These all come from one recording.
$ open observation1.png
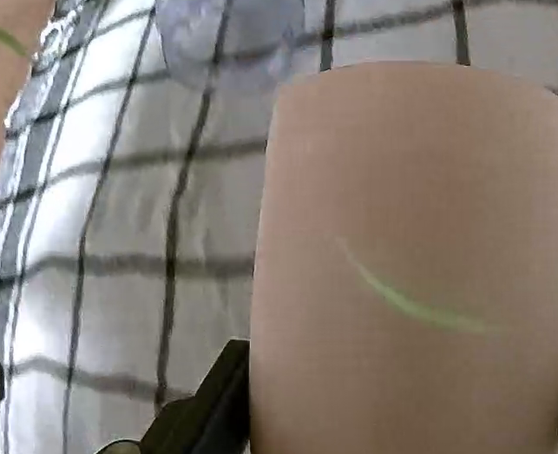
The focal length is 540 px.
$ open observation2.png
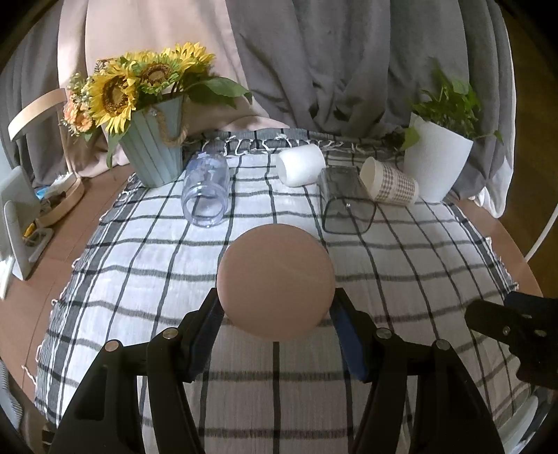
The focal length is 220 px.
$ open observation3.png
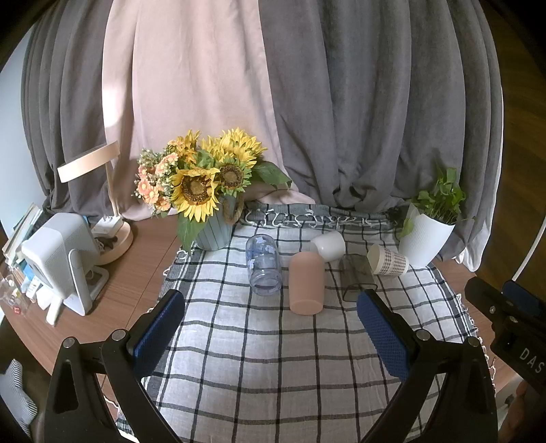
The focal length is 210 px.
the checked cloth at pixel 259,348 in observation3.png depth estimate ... 31 cm
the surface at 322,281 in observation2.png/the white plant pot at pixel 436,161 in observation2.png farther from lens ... the white plant pot at pixel 436,161 in observation2.png
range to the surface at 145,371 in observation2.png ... 6 cm
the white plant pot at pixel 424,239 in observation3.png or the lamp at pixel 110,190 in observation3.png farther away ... the lamp
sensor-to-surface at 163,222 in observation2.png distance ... 29 cm
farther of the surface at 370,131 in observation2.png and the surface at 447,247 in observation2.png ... the surface at 370,131 in observation2.png
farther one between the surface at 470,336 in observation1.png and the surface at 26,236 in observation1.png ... the surface at 26,236 in observation1.png
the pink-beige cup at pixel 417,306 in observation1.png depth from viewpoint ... 8 cm
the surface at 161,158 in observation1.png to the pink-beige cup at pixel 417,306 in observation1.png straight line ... 20 cm
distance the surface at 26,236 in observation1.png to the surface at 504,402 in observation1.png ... 29 cm
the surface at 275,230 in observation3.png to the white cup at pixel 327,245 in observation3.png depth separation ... 13 cm
